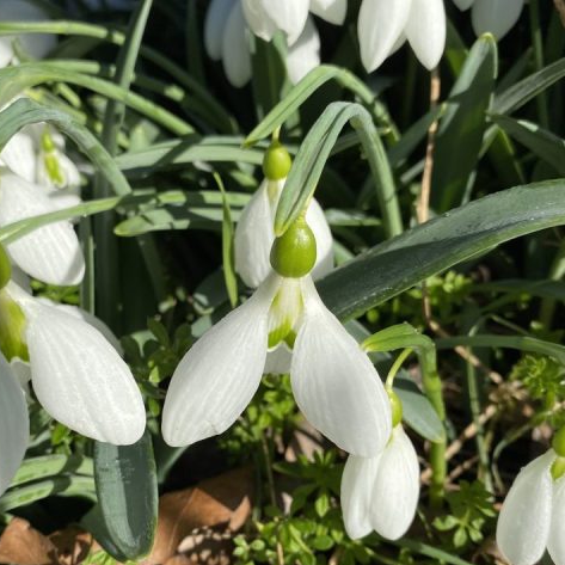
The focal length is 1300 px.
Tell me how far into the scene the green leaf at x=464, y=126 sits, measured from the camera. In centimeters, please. 25.1
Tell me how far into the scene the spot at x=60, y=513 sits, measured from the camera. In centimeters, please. 26.4
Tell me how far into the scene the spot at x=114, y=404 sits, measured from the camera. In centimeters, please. 16.7
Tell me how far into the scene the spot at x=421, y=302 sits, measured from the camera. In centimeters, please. 25.6
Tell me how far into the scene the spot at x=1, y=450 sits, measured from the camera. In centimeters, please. 16.7
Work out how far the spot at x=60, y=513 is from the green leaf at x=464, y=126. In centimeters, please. 11.1
